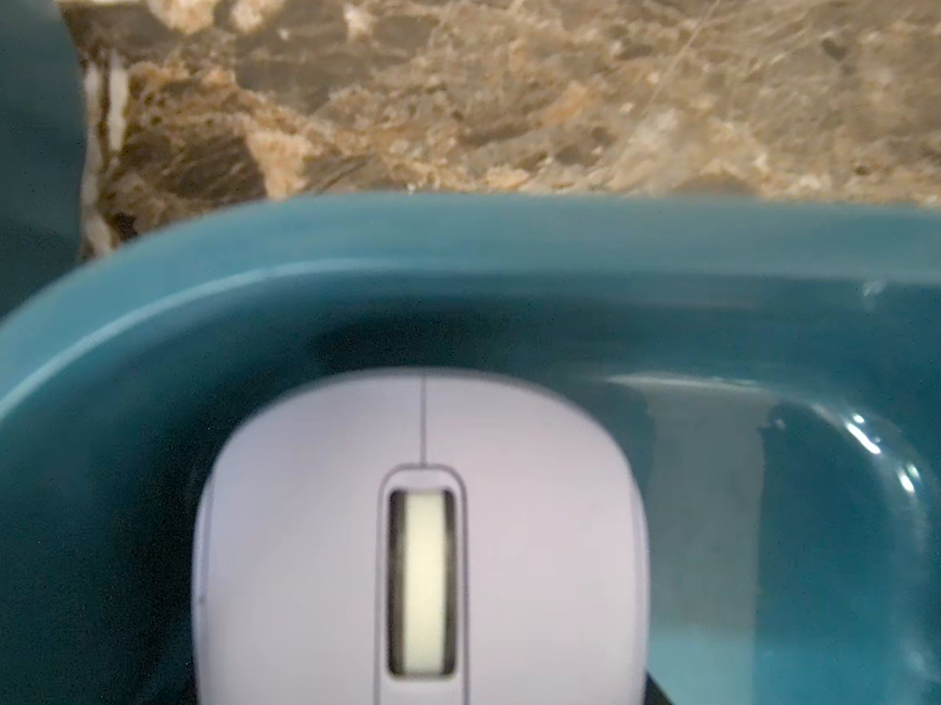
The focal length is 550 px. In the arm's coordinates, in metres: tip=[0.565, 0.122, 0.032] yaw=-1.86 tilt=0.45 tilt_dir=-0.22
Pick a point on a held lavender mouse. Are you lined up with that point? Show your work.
Held lavender mouse: at (420, 587)
Going straight down, the gripper lands at: (423, 665)
Offset right in the picture ≈ 0.001 m
Offset up in the picture ≈ 0.026 m
Picture right, in the arm's axes = (cos(yaw), sin(yaw)) = (cos(-1.86), sin(-1.86)) = (-0.285, -0.958)
Picture up, in the arm's axes = (-sin(yaw), cos(yaw)) = (0.958, -0.285)
Move = offset right × picture right + offset up × picture up = 0.001 × (-0.285, -0.958) + 0.026 × (0.958, -0.285) = (0.025, -0.008) m
Goal = tip + move = (0.565, 0.122) + (0.025, -0.008) = (0.590, 0.114) m
Distance to move = √(0.025² + (-0.008)²) = 0.026 m
Lined up (within 0.02 m)? 0.026 ≥ 0.02, so no
